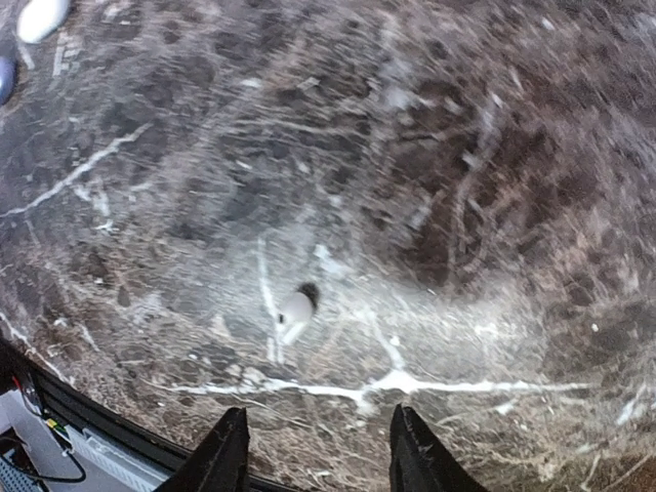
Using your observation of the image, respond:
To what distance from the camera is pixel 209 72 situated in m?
0.160

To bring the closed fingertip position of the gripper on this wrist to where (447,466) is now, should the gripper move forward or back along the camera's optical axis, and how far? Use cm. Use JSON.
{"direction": "back", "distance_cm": 3.2}

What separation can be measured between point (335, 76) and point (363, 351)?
129 millimetres

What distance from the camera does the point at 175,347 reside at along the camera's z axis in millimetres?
211

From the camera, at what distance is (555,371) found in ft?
0.448

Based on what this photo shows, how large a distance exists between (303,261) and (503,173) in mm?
98

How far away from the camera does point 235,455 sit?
80mm

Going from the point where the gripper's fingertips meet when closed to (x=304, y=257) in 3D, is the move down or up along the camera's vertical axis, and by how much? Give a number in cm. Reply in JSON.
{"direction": "up", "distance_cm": 4.7}

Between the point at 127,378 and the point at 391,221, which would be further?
the point at 127,378

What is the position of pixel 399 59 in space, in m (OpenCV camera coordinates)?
(0.034, -0.079, 0.131)

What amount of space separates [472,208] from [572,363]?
93 millimetres

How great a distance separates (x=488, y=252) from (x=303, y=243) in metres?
0.084

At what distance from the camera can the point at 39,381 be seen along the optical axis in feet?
1.077

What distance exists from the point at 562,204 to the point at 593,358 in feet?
0.258

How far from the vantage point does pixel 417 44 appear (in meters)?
0.127

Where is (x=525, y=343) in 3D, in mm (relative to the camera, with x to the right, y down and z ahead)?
(96, 45, 140)

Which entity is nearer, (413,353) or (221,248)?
(413,353)

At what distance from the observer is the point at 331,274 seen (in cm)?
16.4

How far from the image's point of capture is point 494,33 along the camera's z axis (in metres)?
0.115

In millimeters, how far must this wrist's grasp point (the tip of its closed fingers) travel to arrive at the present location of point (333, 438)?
111

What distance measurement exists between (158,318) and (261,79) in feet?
0.520

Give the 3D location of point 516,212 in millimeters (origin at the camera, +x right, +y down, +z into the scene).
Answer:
(82, -14, 130)

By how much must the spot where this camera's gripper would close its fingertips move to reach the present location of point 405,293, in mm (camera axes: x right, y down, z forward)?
(39, -31, 60)

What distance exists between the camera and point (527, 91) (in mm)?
117

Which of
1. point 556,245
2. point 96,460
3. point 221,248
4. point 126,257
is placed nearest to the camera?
point 556,245

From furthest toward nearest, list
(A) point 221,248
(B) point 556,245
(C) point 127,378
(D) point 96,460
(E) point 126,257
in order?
(D) point 96,460 → (C) point 127,378 → (E) point 126,257 → (A) point 221,248 → (B) point 556,245

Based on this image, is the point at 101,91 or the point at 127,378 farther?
the point at 127,378
